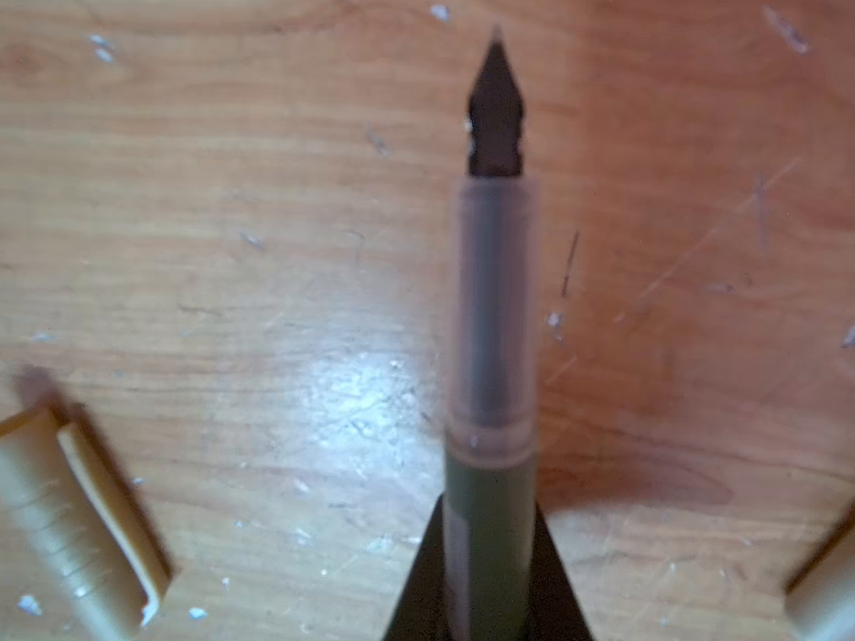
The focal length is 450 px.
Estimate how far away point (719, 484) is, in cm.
8.8
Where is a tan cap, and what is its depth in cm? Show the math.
Position in the image: (71, 521)
Edge pixels: (10, 417), (146, 622)
Apparent size = √((146 − 10)² + (622 − 417)²) = 246 px
True size ≈ 5.6 cm
Distance = focal length × true size ÷ apparent size = 450 × 5.6 ÷ 246 = 10.2 cm
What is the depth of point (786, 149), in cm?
6.9
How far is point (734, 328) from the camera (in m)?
0.08
